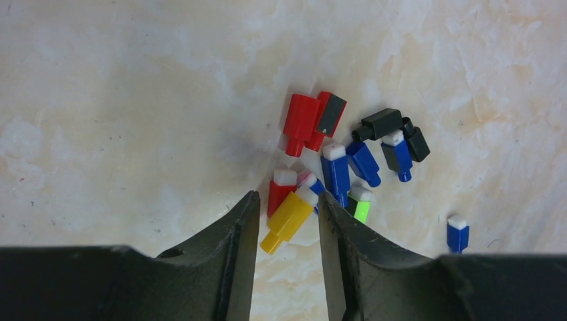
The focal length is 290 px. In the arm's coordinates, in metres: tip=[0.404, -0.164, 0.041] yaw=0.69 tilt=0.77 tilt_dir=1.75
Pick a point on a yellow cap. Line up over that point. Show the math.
Yellow cap: pixel (270, 243)
Spot straight below the gripper: (276, 189)
Offset right in the picture ≈ -0.007 m
Offset up in the picture ≈ -0.026 m
Picture right, in the arm's axes = (cos(yaw), sin(yaw)) = (cos(0.69), sin(0.69)) = (0.771, 0.637)
Picture up, in the arm's axes = (-sin(yaw), cos(yaw)) = (-0.637, 0.771)
Move = offset right * picture right + offset up * picture up = -0.007 * (0.771, 0.637) + (-0.026) * (-0.637, 0.771) = (0.011, -0.025) m
New position = tip + move = (0.404, -0.164) + (0.011, -0.025) = (0.415, -0.189) m
Length of the move = sqrt(0.011^2 + (-0.025)^2) = 0.027 m
Lined up before the move (within 0.02 m)? 0.027 >= 0.02, so no
